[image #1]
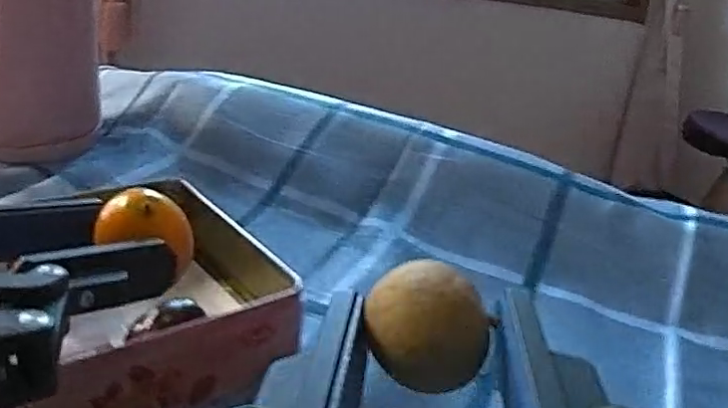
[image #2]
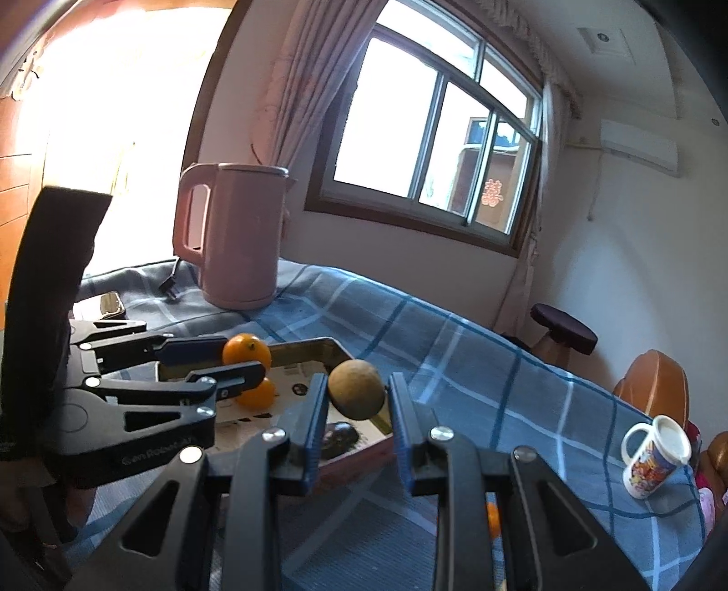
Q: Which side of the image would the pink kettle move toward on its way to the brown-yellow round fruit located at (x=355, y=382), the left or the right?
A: right
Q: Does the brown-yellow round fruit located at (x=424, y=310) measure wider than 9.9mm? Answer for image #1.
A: yes
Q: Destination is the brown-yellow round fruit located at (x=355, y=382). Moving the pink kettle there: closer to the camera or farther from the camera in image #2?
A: closer
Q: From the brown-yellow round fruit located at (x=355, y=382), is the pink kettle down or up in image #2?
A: up
